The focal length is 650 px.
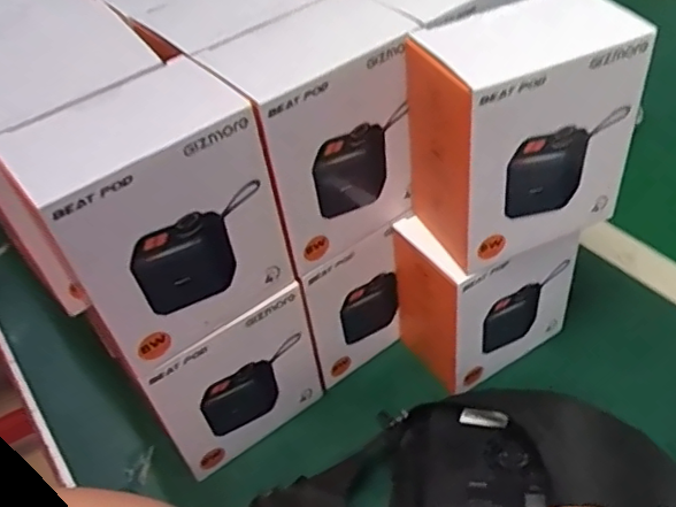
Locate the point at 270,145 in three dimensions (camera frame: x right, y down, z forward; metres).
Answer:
(-0.031, -0.050, 0.303)

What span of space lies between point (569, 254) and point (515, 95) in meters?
0.146

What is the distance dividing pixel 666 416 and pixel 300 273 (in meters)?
0.289

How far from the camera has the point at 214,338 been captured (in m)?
0.345

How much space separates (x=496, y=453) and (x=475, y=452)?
0.035ft

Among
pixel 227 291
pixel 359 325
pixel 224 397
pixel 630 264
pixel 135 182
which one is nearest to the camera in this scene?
pixel 135 182

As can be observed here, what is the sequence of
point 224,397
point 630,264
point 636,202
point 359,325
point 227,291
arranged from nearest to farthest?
point 227,291 → point 224,397 → point 359,325 → point 630,264 → point 636,202

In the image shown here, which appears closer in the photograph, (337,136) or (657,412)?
(337,136)

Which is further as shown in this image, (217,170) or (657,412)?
(657,412)

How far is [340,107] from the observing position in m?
0.317

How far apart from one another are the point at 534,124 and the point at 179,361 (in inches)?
8.27

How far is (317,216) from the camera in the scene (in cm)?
34.9

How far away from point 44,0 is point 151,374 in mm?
221

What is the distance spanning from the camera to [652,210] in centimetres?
96.4

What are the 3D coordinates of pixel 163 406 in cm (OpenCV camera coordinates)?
(-9.3, 8.2, 34.9)

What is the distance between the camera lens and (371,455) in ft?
1.282

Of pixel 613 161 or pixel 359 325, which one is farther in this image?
pixel 359 325

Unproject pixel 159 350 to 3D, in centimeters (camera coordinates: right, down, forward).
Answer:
(-8.8, 4.8, 32.5)

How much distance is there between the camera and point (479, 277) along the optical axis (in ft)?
1.169

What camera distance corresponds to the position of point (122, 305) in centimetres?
29.7

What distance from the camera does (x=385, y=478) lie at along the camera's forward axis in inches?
14.95

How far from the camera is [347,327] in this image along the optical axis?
0.420 meters

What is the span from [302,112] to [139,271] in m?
0.103
